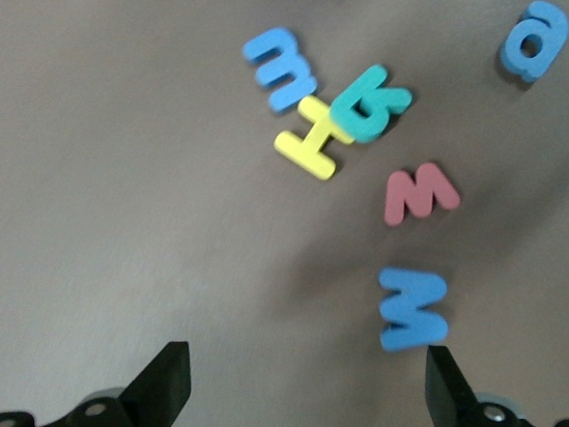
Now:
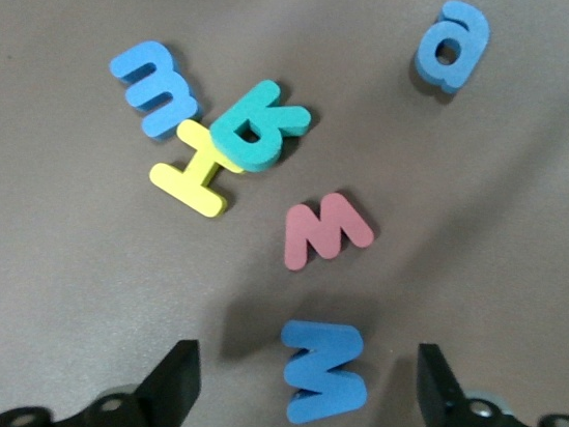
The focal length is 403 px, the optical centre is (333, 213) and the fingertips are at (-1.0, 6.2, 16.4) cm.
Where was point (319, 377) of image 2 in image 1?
[408, 314]
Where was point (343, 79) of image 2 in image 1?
[438, 66]
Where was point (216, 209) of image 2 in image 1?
[328, 173]
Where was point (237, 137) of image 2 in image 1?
[352, 113]
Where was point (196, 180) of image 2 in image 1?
[313, 148]
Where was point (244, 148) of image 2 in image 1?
[357, 123]
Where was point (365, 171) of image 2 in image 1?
[453, 146]
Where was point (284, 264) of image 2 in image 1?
[384, 221]
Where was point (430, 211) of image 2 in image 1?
[507, 183]
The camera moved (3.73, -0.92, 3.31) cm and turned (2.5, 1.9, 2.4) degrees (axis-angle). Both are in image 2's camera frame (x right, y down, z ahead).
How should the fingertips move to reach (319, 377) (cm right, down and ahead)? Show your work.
Same point in image 1: (408, 314)
Lens distortion: small
Without the rotation = (408, 314) rotated by (-2.5, -1.9, -2.4) degrees = (400, 329)
Shift in x = 400 - 319 = 81 px
Pixels from centre = 400 - 333 = 67 px
Depth = (focal length × move right - pixels from centre × move ahead) / shift = (403 × 3.73 - 67 × 3.31) / 81 = (1503.19 - 221.77) / 81 = 1281.42 / 81 = 15.8 cm
Right of the camera = (x - centre x) × depth / focal length = (319 - 333) × 15.8 / 403 = -0.5 cm
Down from the camera = (y - centre y) × depth / focal length = (377 - 213) × 15.8 / 403 = 6.4 cm
Offset = (right, down, depth) - fingertips = (-0.5, 6.4, 15.8) - (-1.0, 6.2, 16.4) = (0.5, 0.2, -0.6) cm
If I closed now, would that point be between the fingertips? yes
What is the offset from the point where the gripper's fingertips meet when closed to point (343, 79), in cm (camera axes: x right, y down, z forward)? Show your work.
Same point in image 1: (438, 66)
Lens distortion: small
Without the rotation = (438, 66) rotated by (-2.5, -1.9, -2.4) degrees = (417, 83)
Shift in x = 417 - 343 = 74 px
Pixels from centre = 417 - 333 = 84 px
Depth = (focal length × move right - pixels from centre × move ahead) / shift = (403 × 3.73 - 84 × 3.31) / 74 = (1503.19 - 278.04) / 74 = 1225.15 / 74 = 16.6 cm
Right of the camera = (x - centre x) × depth / focal length = (343 - 333) × 16.6 / 403 = 0.4 cm
Down from the camera = (y - centre y) × depth / focal length = (79 - 213) × 16.6 / 403 = -5.5 cm
Offset = (right, down, depth) - fingertips = (0.4, -5.5, 16.6) - (-1.0, 6.2, 16.4) = (1.4, -11.7, 0.2) cm
If I closed now, would that point be between the fingertips? no
